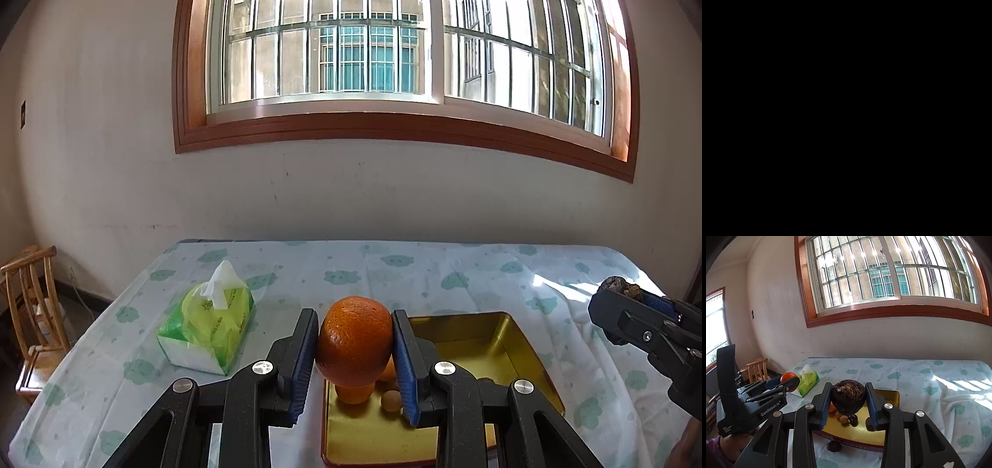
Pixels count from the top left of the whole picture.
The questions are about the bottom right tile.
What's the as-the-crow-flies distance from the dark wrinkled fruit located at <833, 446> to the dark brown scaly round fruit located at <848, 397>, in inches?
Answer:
about 7.9 inches
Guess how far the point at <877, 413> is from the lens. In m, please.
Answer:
about 0.068 metres
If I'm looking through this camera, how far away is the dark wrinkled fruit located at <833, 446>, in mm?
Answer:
about 195 millimetres
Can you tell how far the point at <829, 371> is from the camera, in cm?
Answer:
about 57.6 centimetres
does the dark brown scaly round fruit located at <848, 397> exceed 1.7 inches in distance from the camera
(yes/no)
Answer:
yes
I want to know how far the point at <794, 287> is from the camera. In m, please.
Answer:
about 0.810 metres
